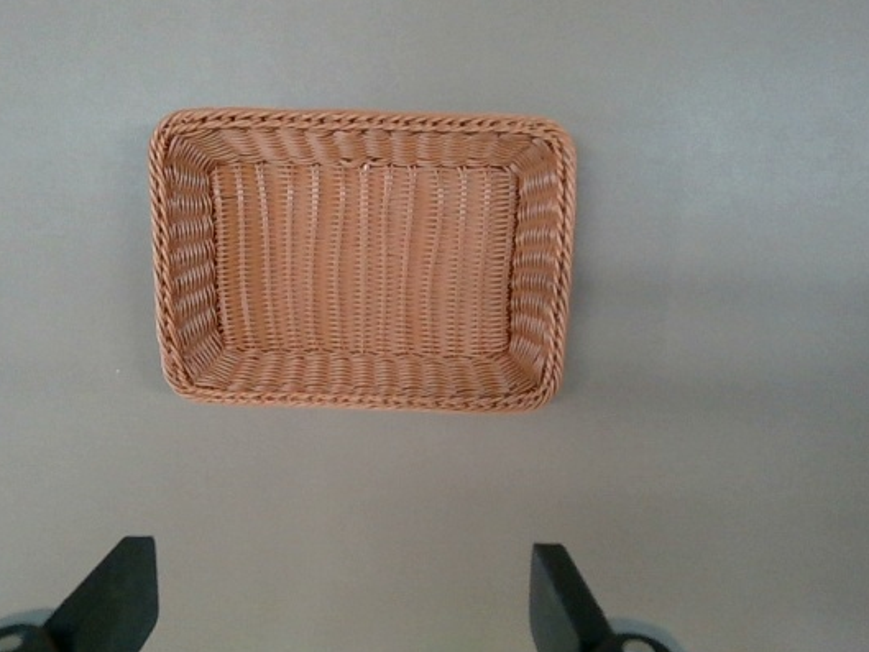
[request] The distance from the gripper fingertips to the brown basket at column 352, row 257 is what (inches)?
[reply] Roughly 17.3 inches.
